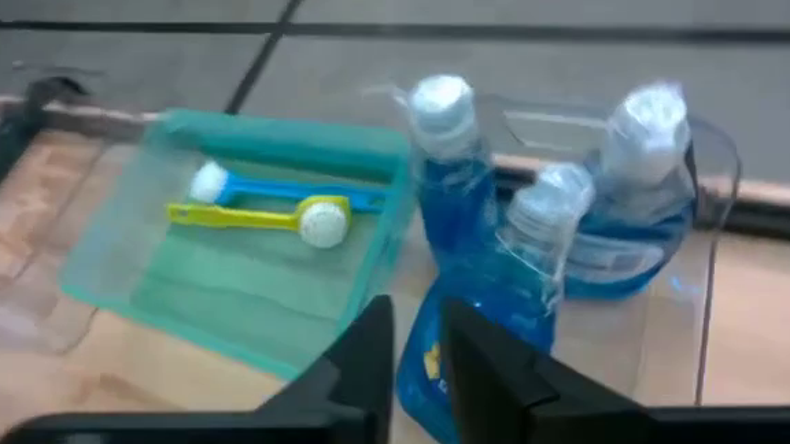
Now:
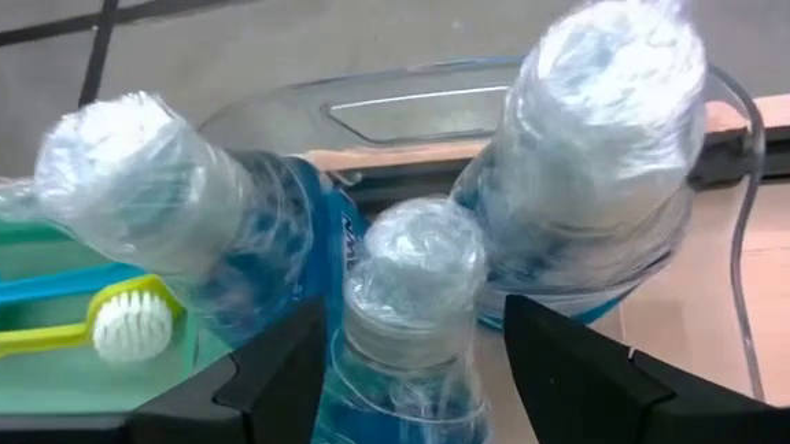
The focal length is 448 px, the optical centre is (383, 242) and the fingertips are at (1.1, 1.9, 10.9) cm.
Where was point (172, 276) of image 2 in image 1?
[431, 155]
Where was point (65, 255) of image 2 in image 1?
[273, 174]
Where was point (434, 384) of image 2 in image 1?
[544, 252]
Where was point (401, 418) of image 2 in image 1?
[524, 263]
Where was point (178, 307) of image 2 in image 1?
[350, 223]
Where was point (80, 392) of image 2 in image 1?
[270, 261]
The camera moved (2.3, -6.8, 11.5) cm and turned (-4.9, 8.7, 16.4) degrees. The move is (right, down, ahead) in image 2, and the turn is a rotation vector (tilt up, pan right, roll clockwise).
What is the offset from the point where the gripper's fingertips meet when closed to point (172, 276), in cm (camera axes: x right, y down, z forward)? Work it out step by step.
Match in image 1: (431, 155)
Lens distortion: small
Corrected for the turn = (431, 155) rotated by (4.9, -8.7, -16.4) degrees = (331, 114)
Parallax in y = 114 − 276 = -162 px
Pixels from centre = 114 − 242 = -128 px
Depth = (focal length × move down − pixels from centre × move ahead) / parallax = (448 × (-6.8) − (-128) × 11.5) / (-162) = (-3046.4 − (-1472)) / (-162) = -1574.4 / (-162) = 9.7 cm
Right of the camera = (x − centre x) × depth / focal length = (172 − 383) × 9.7 / 448 = -4.6 cm
Down from the camera = (y − centre y) × depth / focal length = (276 − 242) × 9.7 / 448 = 0.7 cm
Offset = (right, down, depth) − fingertips = (-4.6, 0.7, 9.7) − (1.1, 1.9, 10.9) = (-5.7, -1.2, -1.2) cm
Between the fingers? no
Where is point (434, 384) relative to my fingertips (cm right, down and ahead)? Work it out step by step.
Match in image 1: (544, 252)
Lens distortion: small
Corrected for the turn = (544, 252) rotated by (4.9, -8.7, -16.4) degrees = (463, 180)
Parallax in y = 180 − 384 = -204 px
Pixels from centre = 180 − 242 = -62 px
Depth = (focal length × move down − pixels from centre × move ahead) / parallax = (448 × (-6.8) − (-62) × 11.5) / (-204) = (-3046.4 − (-713)) / (-204) = -2333.4 / (-204) = 11.4 cm
Right of the camera = (x − centre x) × depth / focal length = (434 − 383) × 11.4 / 448 = 1.3 cm
Down from the camera = (y − centre y) × depth / focal length = (384 − 242) × 11.4 / 448 = 3.6 cm
Offset = (right, down, depth) − fingertips = (1.3, 3.6, 11.4) − (1.1, 1.9, 10.9) = (0.2, 1.7, 0.5) cm
Between the fingers? no
